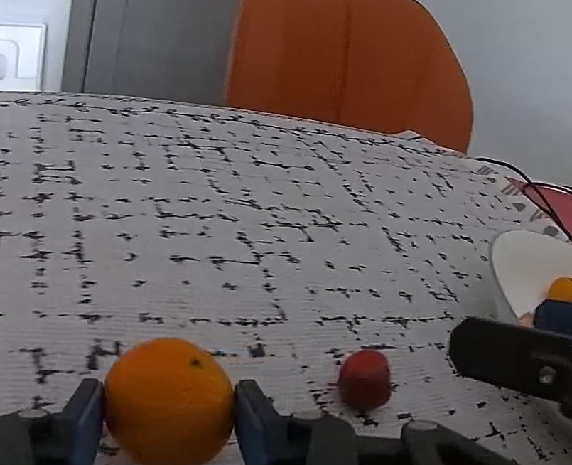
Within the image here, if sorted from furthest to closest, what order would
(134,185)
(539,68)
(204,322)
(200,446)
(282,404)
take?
(539,68), (134,185), (204,322), (282,404), (200,446)

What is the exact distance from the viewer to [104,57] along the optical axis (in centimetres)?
152.7

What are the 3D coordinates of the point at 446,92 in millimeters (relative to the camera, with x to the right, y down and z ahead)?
(282, -237, 857)

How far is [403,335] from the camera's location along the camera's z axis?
0.268 metres

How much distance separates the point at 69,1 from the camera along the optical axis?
1392 millimetres

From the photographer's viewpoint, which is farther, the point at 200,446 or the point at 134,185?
the point at 134,185

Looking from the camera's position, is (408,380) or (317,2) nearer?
(408,380)

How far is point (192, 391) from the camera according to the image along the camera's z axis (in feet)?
0.441

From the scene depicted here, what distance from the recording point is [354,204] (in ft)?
1.244

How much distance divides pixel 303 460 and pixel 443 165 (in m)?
0.478

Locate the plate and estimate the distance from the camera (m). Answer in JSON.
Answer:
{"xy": [524, 260], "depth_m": 0.338}

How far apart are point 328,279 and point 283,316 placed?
0.045 metres

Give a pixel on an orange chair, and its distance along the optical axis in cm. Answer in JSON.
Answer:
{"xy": [348, 54], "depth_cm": 81.5}

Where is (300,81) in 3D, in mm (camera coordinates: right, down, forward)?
(27, -214, 736)

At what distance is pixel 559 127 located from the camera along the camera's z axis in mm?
1018

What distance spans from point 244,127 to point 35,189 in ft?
0.709

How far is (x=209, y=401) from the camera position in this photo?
0.443 ft

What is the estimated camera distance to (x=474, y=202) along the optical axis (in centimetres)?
47.6

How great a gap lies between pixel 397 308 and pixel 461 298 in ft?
0.198

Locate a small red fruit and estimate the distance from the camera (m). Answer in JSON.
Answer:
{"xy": [365, 377], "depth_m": 0.208}
